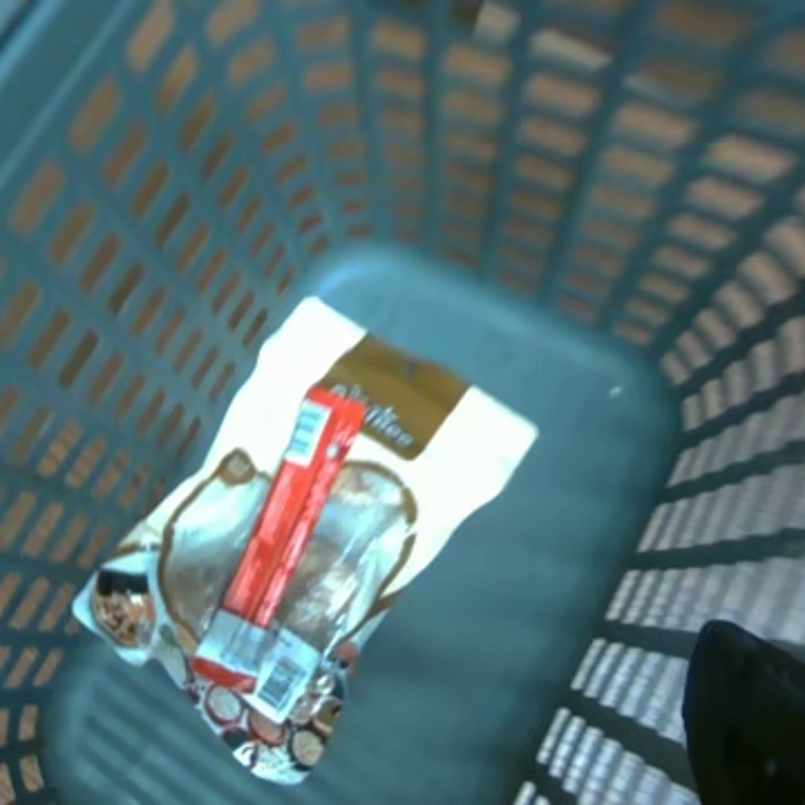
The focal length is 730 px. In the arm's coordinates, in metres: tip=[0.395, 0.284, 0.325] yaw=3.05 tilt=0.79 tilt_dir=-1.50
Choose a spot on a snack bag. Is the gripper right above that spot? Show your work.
Snack bag: pixel (244, 591)
Where the gripper would land: (397, 649)
Gap right in the image ~ -0.074 m
Gap up in the image ~ 0.027 m
Image right, in the arm's axes = (cos(yaw), sin(yaw)) = (cos(3.05), sin(3.05)) = (-0.996, 0.091)
Image up, in the arm's axes = (-sin(yaw), cos(yaw)) = (-0.091, -0.996)
Move = gap right * image right + gap up * image up = -0.074 * (-0.996, 0.091) + 0.027 * (-0.091, -0.996) = (0.071, -0.034) m
New position = tip + move = (0.395, 0.284) + (0.071, -0.034) = (0.466, 0.250) m
Length of the move = sqrt(0.071**2 + (-0.034)**2) = 0.079 m
Lined up (within 0.02 m)? 0.079 >= 0.02, so no
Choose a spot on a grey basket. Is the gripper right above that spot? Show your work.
Grey basket: pixel (656, 204)
Where the gripper would land: (397, 649)
Gap right in the image ~ 0.113 m
Gap up in the image ~ 0.170 m
Image right, in the arm's axes = (cos(yaw), sin(yaw)) = (cos(3.05), sin(3.05)) = (-0.996, 0.091)
Image up, in the arm's axes = (-sin(yaw), cos(yaw)) = (-0.091, -0.996)
Move = gap right * image right + gap up * image up = 0.113 * (-0.996, 0.091) + 0.170 * (-0.091, -0.996) = (-0.128, -0.159) m
New position = tip + move = (0.395, 0.284) + (-0.128, -0.159) = (0.267, 0.125) m
Length of the move = sqrt((-0.128)**2 + (-0.159)**2) = 0.204 m
Lined up (within 0.02 m)? 0.204 >= 0.02, so no
